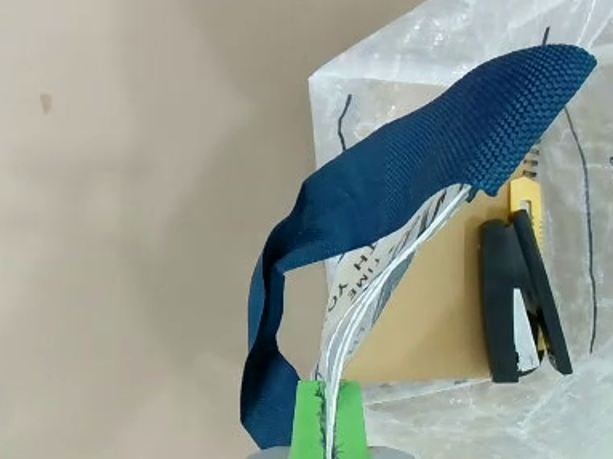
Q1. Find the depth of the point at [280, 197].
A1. 38.8 cm

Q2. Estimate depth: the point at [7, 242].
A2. 34.5 cm

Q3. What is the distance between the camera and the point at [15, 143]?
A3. 34.4 cm

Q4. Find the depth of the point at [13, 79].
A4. 34.1 cm

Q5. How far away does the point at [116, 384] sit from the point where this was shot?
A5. 36.6 cm

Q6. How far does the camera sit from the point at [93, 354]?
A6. 36.2 cm

